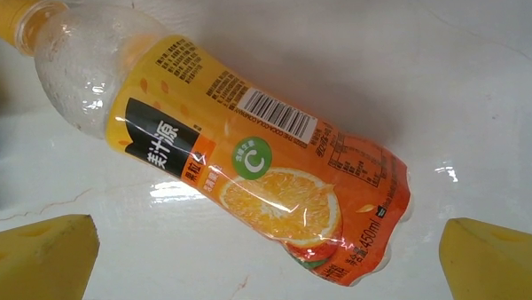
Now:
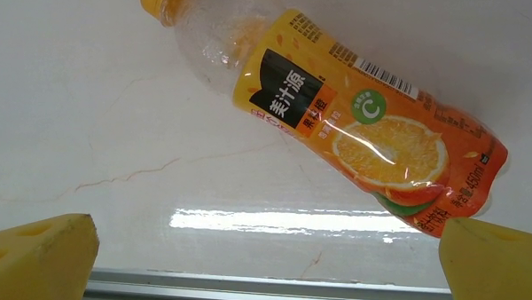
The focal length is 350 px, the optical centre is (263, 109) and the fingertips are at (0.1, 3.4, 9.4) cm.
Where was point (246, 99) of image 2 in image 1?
[122, 150]
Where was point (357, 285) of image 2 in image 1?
out of view
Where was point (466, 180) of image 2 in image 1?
[360, 239]
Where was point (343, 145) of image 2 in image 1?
[230, 199]
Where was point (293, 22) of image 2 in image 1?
[163, 59]
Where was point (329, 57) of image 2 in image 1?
[206, 99]
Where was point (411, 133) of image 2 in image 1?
[300, 187]
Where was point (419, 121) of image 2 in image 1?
[309, 172]
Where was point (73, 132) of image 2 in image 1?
out of view
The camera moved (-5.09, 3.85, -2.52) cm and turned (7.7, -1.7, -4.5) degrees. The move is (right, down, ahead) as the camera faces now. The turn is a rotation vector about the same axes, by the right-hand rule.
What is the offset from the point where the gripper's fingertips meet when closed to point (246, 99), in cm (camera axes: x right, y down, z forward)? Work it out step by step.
Match in image 1: (122, 150)
Lens distortion: small
With the camera's turn undone = (122, 150) rotated by (-7.7, 1.7, 4.5) degrees = (126, 187)
Shift in x = 126 - 246 = -120 px
Pixels from centre = 126 - 263 = -137 px
Depth = (focal length * move right - pixels from centre * move ahead) / shift = (350 * (-5.09) - (-137) * (-2.52)) / (-120) = (-1781.5 - 345.24) / (-120) = -2126.74 / (-120) = 17.7 cm
Right of the camera = (x - centre x) * depth / focal length = (246 - 263) * 17.7 / 350 = -0.9 cm
Down from the camera = (y - centre y) * depth / focal length = (99 - 109) * 17.7 / 350 = -0.5 cm
Offset = (right, down, depth) - fingertips = (-0.9, -0.5, 17.7) - (0.1, 3.4, 9.4) = (-1.0, -3.9, 8.3) cm
Between the fingers? no
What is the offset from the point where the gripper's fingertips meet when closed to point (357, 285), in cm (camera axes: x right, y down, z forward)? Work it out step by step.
Match in image 1: out of view, so can't triangulate
Estimated depth ≈ 22.2 cm
Right of the camera ≈ 6.1 cm
Down from the camera ≈ 11.3 cm
Offset = (right, down, depth) - fingertips = (6.1, 11.3, 22.2) - (0.1, 3.4, 9.4) = (6.0, 7.9, 12.8) cm
Between the fingers? no
